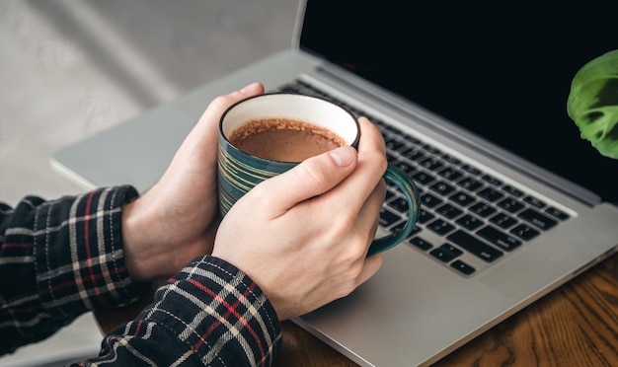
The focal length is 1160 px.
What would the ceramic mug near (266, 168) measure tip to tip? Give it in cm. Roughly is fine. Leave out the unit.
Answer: 12
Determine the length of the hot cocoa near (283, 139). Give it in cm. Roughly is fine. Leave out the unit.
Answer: 7
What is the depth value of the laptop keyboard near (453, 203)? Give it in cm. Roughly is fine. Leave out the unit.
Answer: 82
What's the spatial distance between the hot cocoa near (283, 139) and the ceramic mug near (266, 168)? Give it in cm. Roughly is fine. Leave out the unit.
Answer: 6
